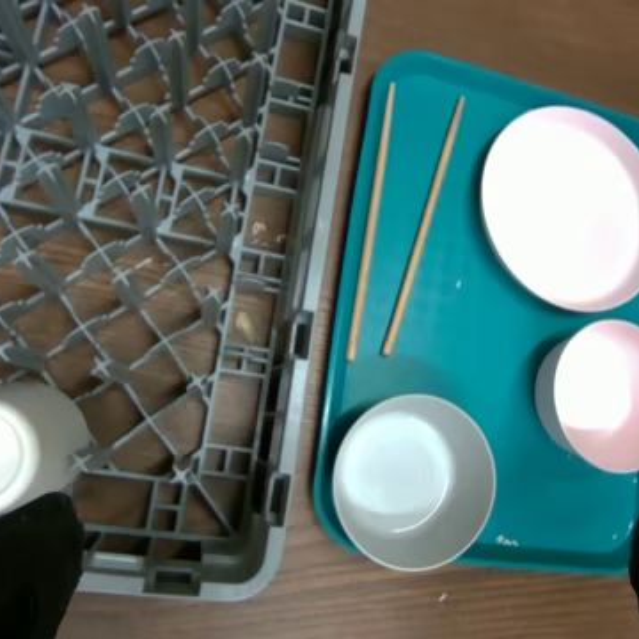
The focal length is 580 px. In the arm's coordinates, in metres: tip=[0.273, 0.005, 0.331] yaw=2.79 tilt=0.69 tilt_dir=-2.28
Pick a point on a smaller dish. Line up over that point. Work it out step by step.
Smaller dish: at (414, 469)
Spot straight below the gripper: (226, 447)
Offset right in the image: about 0.143 m
Offset up in the image: about -0.017 m
Image right, in the arm's axes = (cos(yaw), sin(yaw)) = (cos(2.79), sin(2.79)) = (-0.939, 0.344)
Image up, in the arm's axes = (-sin(yaw), cos(yaw)) = (-0.344, -0.939)
Move = offset right * image right + offset up * image up = 0.143 * (-0.939, 0.344) + (-0.017) * (-0.344, -0.939) = (-0.128, 0.065) m
New position = tip + move = (0.273, 0.005) + (-0.128, 0.065) = (0.145, 0.070) m
Length of the move = sqrt((-0.128)^2 + 0.065^2) = 0.144 m
Lined up before the move (within 0.02 m)? 0.144 >= 0.02, so no
